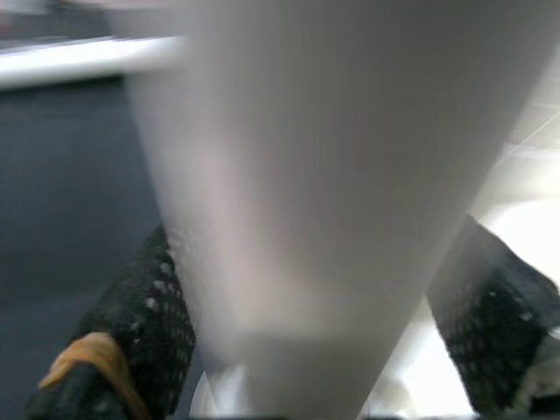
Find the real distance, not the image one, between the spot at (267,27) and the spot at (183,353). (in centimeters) About 6.1 centimeters
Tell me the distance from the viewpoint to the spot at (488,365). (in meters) About 0.063 meters
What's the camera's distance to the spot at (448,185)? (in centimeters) About 4.9 centimeters
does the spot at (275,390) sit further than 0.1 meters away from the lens No
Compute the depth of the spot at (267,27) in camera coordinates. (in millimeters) About 34 millimeters
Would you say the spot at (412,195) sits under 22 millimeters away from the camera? No
